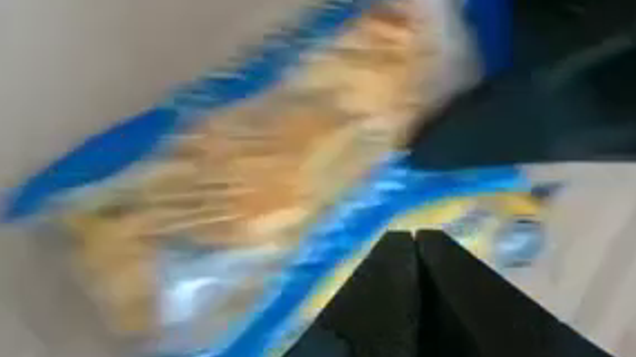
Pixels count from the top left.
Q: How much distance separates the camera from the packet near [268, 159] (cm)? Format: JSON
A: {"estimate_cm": 16.1}
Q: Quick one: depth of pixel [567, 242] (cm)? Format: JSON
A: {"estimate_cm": 40.2}
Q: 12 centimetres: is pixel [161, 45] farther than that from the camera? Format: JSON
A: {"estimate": true}
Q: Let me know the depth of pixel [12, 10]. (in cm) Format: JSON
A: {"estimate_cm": 20.8}
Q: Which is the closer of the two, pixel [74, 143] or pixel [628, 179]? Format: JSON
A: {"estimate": "pixel [74, 143]"}
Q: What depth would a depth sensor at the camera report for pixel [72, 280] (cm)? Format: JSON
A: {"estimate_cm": 21.9}
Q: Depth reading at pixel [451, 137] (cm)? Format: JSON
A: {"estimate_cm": 17.7}
